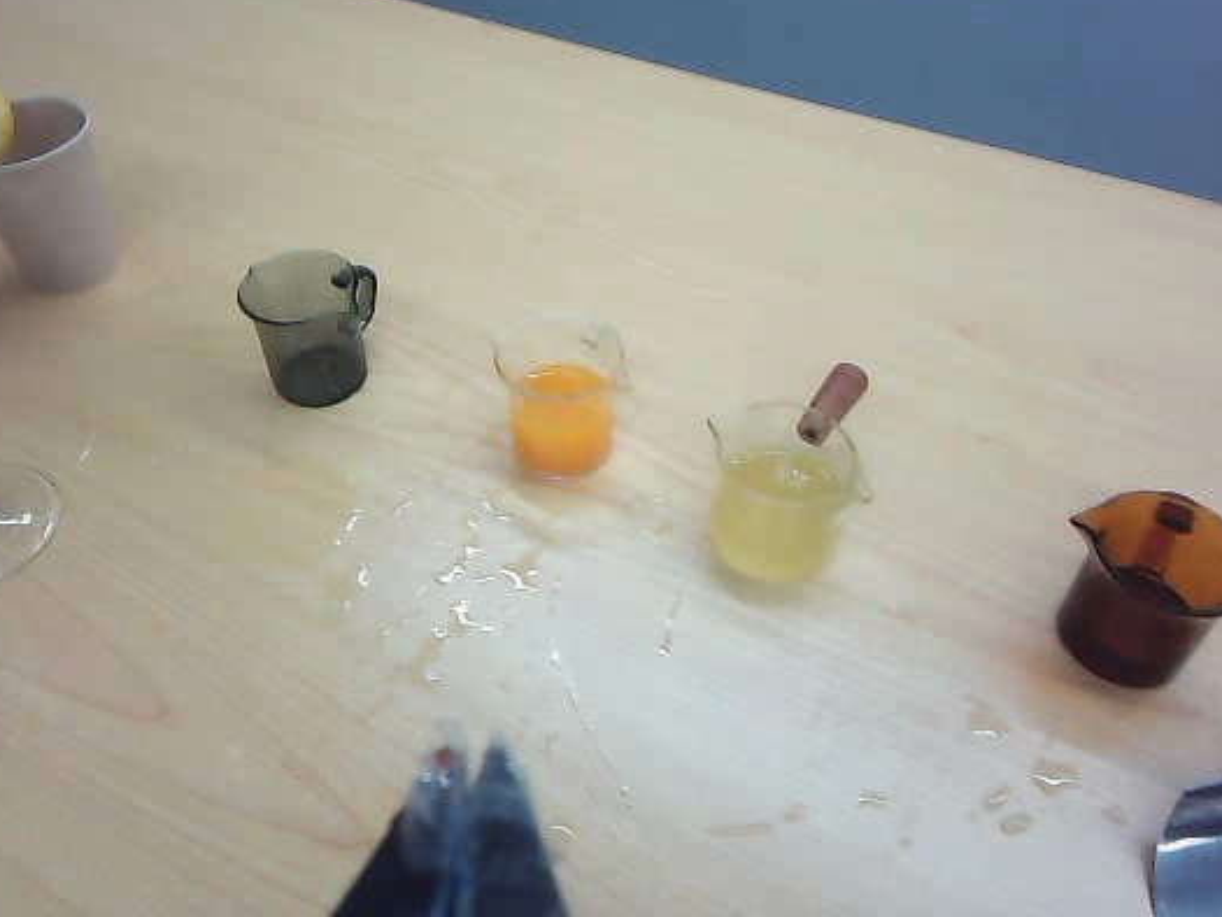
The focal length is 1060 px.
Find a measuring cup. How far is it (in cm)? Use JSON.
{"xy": [785, 487], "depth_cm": 46.2}
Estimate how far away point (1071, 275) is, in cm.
61.8
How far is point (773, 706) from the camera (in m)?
0.425
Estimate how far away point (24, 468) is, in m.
0.518
